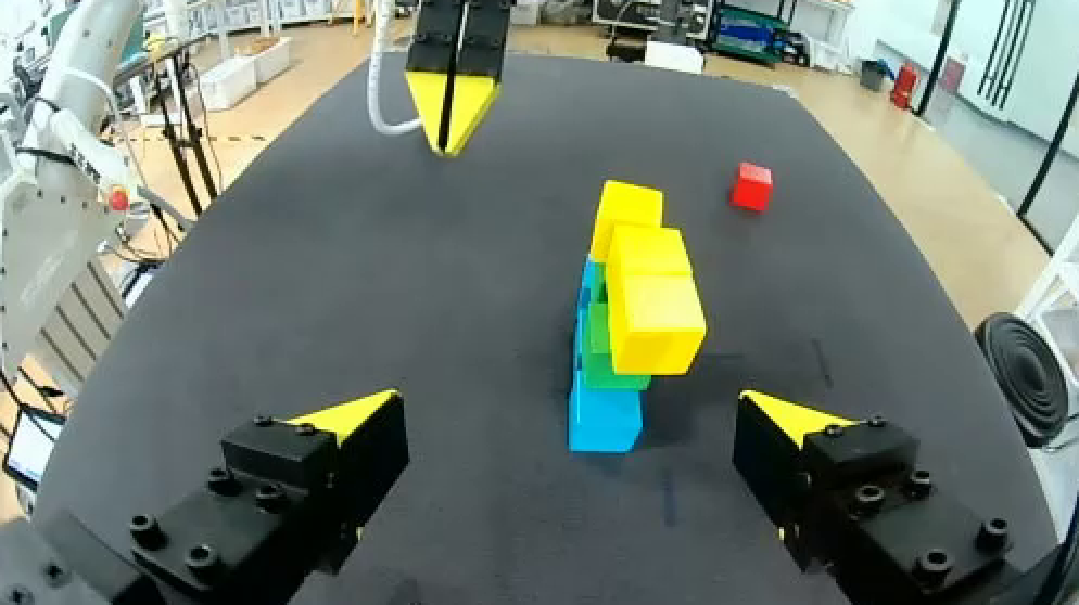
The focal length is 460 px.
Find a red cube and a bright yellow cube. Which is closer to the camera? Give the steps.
Red cube: pixel (754, 178), depth ≈ 37.6 cm
Bright yellow cube: pixel (643, 252), depth ≈ 19.1 cm
Comparison: 19.1 < 37.6
Closer to the camera: bright yellow cube
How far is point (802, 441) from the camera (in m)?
0.073
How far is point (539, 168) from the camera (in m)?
0.404
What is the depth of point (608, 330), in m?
0.193
